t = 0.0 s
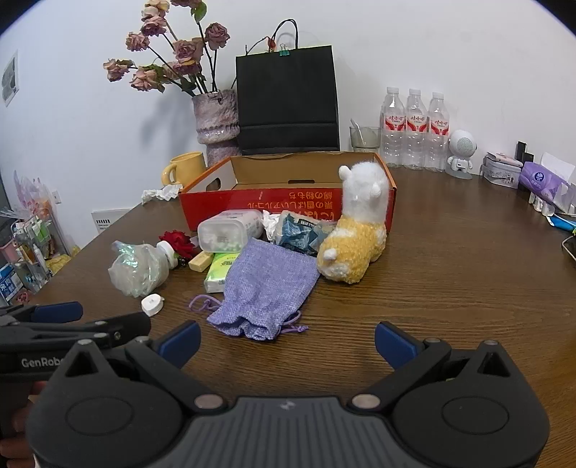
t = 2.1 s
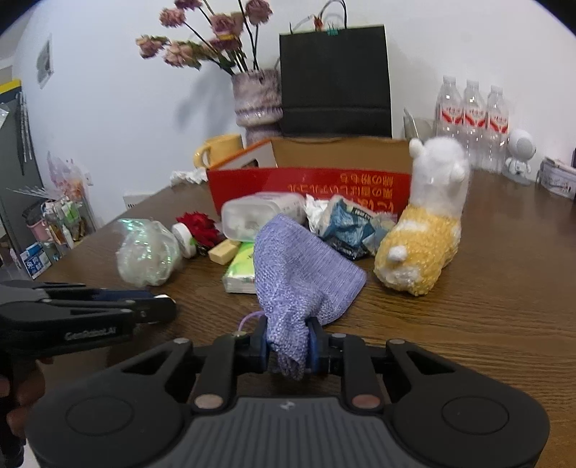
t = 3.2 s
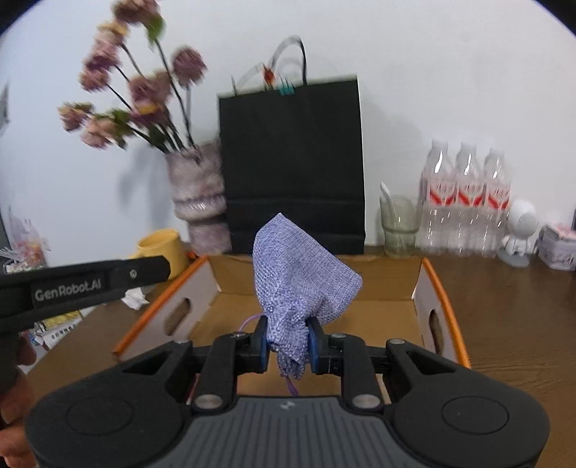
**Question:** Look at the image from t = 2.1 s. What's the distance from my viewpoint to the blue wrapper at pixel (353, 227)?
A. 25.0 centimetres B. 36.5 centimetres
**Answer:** A

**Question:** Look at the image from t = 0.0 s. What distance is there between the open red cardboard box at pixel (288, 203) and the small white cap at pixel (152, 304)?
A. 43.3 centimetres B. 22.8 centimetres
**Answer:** B

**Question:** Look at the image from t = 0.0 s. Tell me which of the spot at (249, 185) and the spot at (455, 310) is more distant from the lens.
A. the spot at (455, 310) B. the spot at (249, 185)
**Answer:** B

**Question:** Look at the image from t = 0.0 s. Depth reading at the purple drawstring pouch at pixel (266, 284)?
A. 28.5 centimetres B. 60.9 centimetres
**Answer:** A

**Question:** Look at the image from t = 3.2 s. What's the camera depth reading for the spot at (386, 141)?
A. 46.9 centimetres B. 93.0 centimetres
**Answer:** A

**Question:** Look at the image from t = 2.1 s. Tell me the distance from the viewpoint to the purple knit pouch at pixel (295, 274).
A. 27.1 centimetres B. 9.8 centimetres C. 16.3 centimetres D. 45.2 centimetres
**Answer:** C

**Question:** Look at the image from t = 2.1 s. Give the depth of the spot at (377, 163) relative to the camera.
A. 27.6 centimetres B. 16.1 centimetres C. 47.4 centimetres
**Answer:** C

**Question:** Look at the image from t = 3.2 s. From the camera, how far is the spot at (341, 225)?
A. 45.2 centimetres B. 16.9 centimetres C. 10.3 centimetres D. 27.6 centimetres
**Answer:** A

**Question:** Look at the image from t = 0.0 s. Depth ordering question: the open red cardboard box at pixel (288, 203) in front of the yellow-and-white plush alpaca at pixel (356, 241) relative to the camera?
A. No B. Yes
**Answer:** A

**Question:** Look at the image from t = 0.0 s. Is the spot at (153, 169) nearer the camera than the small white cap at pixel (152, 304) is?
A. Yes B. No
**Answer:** B

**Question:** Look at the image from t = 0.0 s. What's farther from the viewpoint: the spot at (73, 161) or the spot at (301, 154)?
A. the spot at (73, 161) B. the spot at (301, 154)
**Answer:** A

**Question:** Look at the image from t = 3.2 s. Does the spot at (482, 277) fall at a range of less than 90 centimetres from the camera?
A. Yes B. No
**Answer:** A

